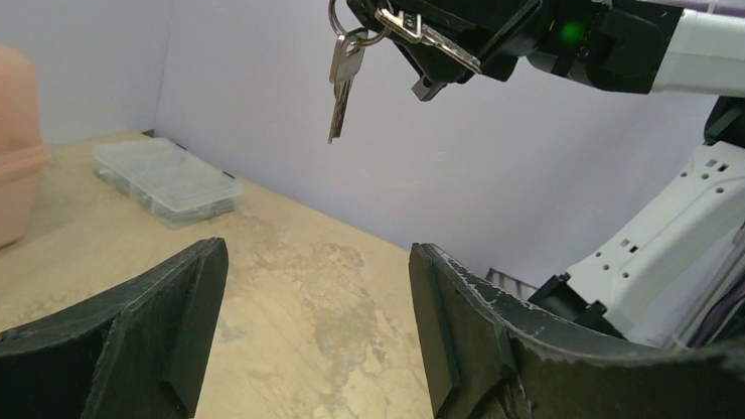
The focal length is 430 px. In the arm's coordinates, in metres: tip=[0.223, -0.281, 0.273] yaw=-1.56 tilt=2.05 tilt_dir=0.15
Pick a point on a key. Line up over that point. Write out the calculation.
Key: pixel (349, 53)
Spot straight below the gripper: (316, 251)
Error right in the image ~ -0.007 m, ignoring height (the point only appears right of the landing spot because of the viewpoint)
Error up in the image ~ 0.012 m
Image right, in the arm's axes = (cos(yaw), sin(yaw)) = (cos(-1.56), sin(-1.56)) = (0.011, -1.000)
Image up, in the arm's axes = (-sin(yaw), cos(yaw)) = (1.000, 0.011)
Move = error right * image right + error up * image up = -0.007 * (0.011, -1.000) + 0.012 * (1.000, 0.011) = (0.012, 0.007) m
New position = tip + move = (0.223, -0.281) + (0.012, 0.007) = (0.235, -0.274) m
Distance to move = sqrt(0.012**2 + 0.007**2) = 0.014 m
Lined up before the move (within 0.02 m)? 0.014 < 0.02, so yes
